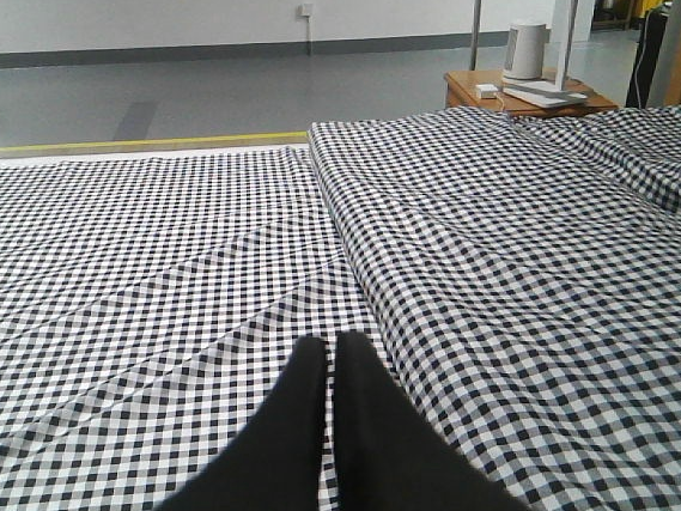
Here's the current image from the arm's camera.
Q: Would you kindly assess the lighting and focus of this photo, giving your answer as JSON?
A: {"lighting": "bright and fairly even", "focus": "cloth mostly sharp, gripper at the bottom edge blurred"}
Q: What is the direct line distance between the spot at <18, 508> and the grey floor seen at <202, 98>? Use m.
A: About 3.284 m.
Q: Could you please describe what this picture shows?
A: A black-and-white checked cloth covers a wide surface, with dark gripper fingers at the bottom edge and a grey floor, a pale wall and a small wooden surface holding a few pale objects in the background.
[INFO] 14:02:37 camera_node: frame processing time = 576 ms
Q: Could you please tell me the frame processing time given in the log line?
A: 576 ms
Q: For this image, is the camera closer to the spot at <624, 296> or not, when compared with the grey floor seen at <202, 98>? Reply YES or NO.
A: YES.
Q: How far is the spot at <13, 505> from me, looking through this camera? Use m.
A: About 0.606 m.
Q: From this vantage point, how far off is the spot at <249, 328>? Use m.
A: About 0.841 m.
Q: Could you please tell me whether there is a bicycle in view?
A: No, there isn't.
